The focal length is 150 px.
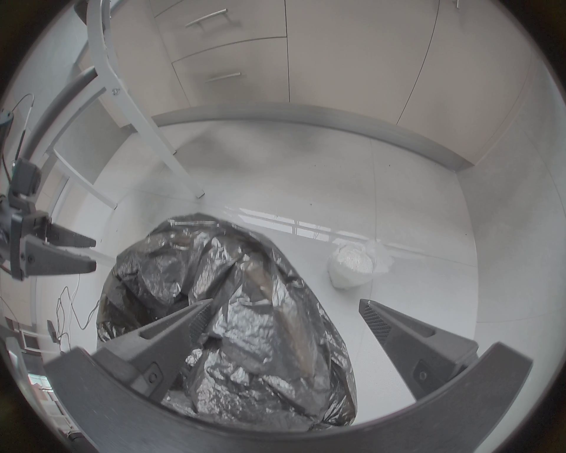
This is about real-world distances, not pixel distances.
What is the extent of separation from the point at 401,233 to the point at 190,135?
0.92 meters

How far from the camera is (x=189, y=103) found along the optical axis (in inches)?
19.79

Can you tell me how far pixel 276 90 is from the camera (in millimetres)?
414

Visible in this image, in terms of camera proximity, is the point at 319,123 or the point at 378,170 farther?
the point at 319,123

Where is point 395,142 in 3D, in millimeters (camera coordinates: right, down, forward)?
(463, -349, 490)

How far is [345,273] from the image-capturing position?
257 mm

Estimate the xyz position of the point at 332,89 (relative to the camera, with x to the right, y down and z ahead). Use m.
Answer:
(0.155, -0.432, 0.366)

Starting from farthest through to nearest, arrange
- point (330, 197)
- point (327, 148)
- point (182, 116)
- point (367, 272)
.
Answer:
1. point (182, 116)
2. point (327, 148)
3. point (330, 197)
4. point (367, 272)

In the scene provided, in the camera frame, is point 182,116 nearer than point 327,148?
No

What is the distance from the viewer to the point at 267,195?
42.8 cm

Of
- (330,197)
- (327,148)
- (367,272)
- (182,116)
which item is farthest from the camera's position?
(182,116)

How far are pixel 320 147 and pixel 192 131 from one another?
2.021ft

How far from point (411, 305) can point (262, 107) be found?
33.24 inches

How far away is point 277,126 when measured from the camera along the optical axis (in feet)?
1.85

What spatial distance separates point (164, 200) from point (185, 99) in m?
0.48

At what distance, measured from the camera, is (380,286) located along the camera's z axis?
314mm

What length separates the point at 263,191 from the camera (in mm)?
434

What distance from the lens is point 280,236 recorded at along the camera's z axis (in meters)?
0.38

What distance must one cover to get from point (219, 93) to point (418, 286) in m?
0.92

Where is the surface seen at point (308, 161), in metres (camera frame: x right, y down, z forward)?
(0.083, -0.212, 0.472)

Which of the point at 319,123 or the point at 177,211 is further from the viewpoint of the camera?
the point at 319,123

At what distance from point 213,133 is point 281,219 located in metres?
0.53

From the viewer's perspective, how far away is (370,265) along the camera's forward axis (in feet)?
0.84
